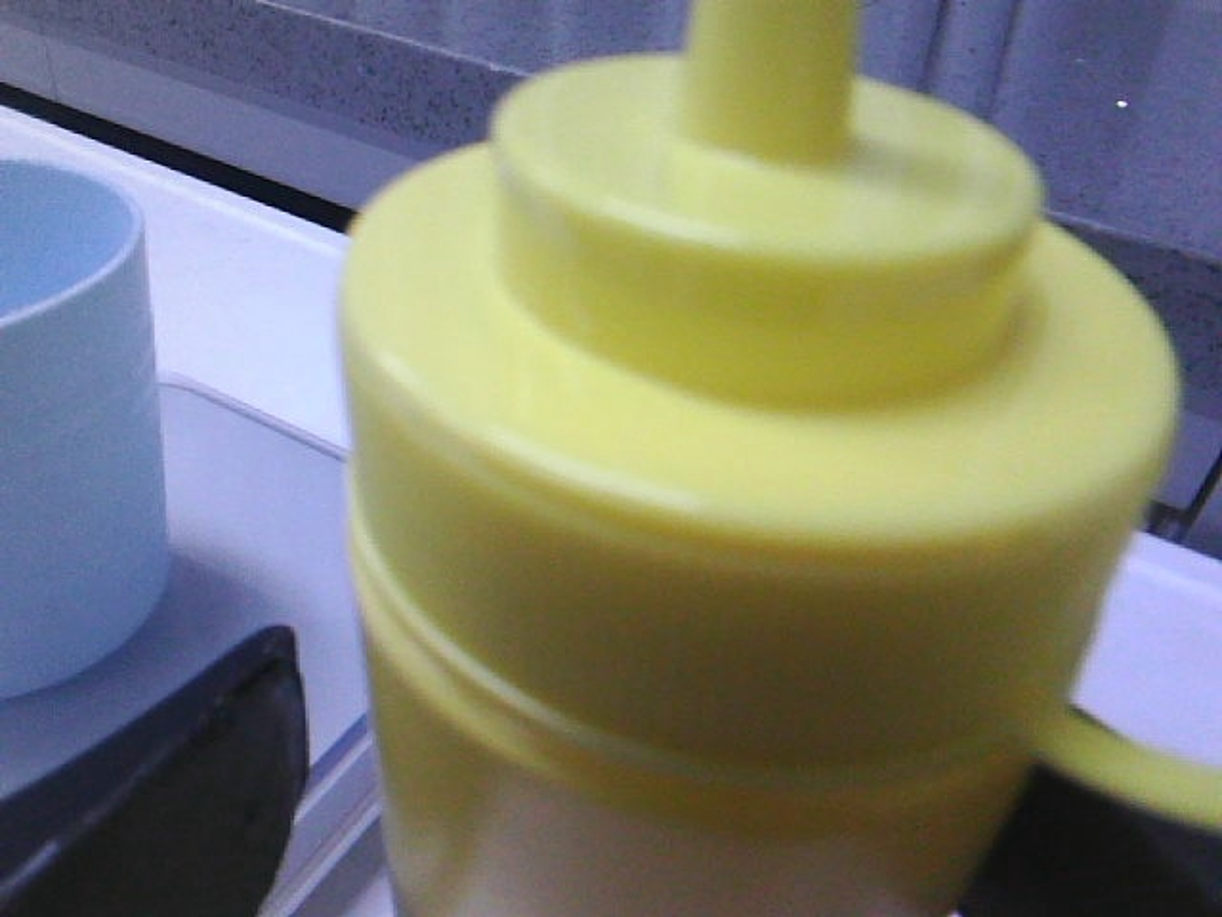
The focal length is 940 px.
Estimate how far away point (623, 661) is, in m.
0.063
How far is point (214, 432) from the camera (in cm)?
25.6
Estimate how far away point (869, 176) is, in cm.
7.2
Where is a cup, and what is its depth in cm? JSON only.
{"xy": [83, 486], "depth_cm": 16.2}
